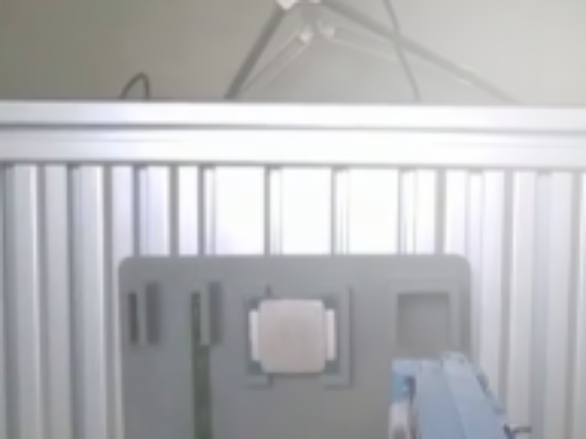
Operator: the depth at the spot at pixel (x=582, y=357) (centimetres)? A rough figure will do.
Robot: 46 cm
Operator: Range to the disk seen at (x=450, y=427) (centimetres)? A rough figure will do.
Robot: 16 cm
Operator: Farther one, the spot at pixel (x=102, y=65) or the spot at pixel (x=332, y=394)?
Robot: The spot at pixel (x=102, y=65)
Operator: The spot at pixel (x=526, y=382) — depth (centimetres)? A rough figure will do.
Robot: 47 cm
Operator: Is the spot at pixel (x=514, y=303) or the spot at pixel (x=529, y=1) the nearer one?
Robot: The spot at pixel (x=514, y=303)
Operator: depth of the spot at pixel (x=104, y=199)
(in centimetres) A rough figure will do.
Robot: 50 cm
